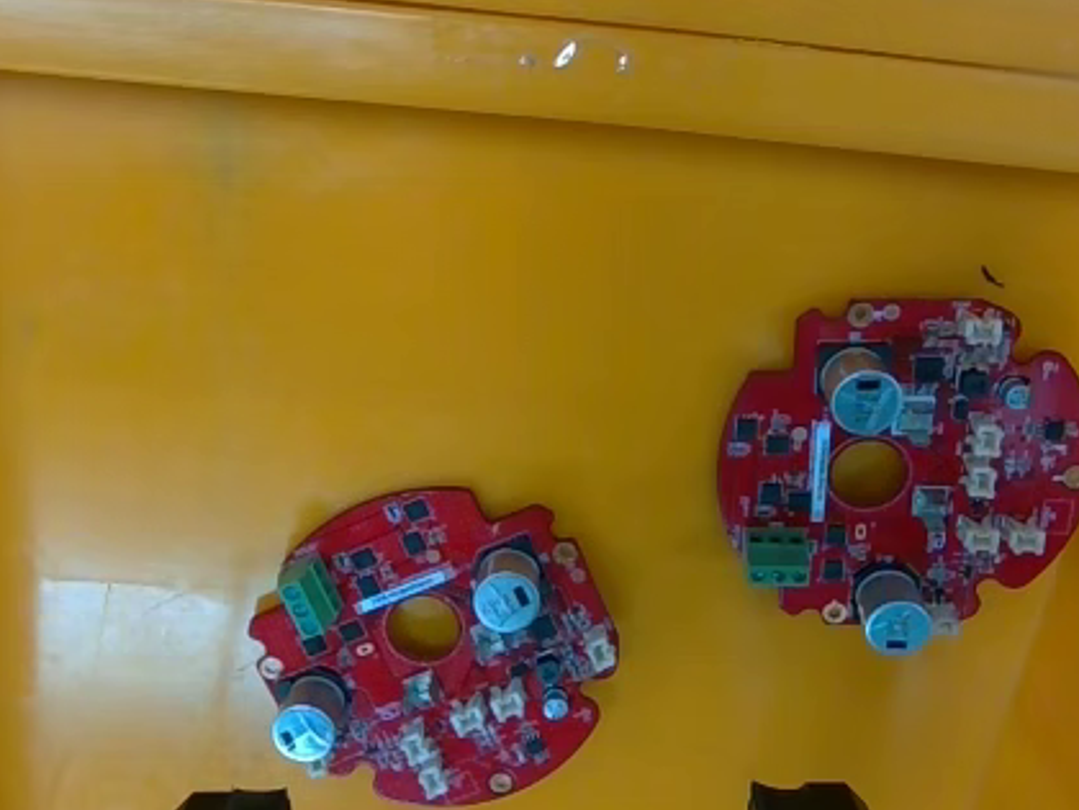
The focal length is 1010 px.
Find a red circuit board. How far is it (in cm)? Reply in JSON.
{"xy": [399, 718], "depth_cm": 26.7}
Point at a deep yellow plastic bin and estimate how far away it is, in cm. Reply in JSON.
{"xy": [276, 86], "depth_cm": 15.8}
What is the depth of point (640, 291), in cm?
23.9
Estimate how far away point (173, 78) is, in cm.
15.7
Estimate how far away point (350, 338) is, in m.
0.241
